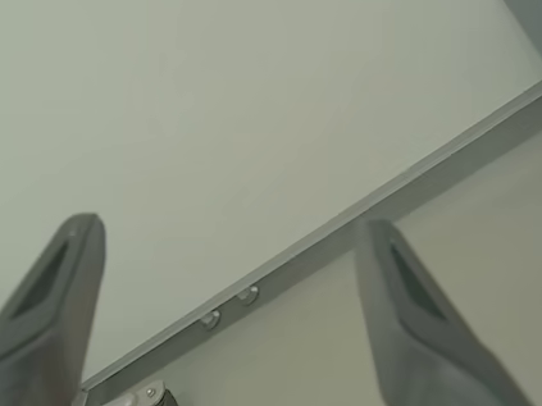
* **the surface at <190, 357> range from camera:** 1095 millimeters.
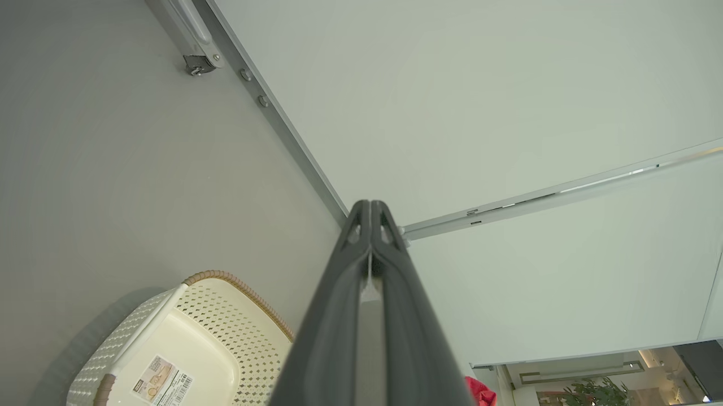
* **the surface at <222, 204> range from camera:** 624 millimeters.
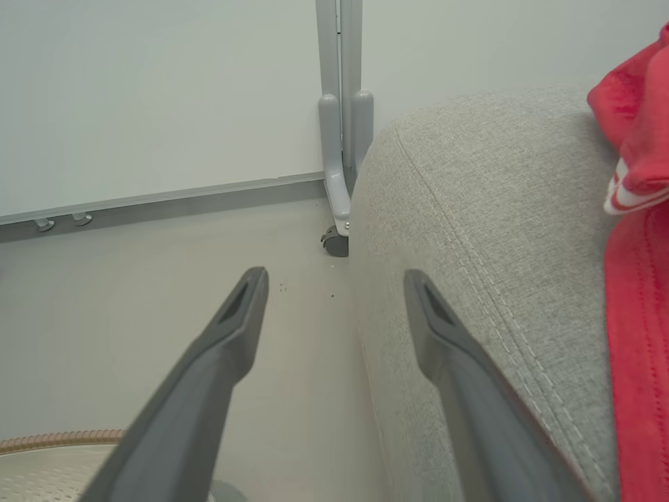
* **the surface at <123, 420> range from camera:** 449 millimeters.
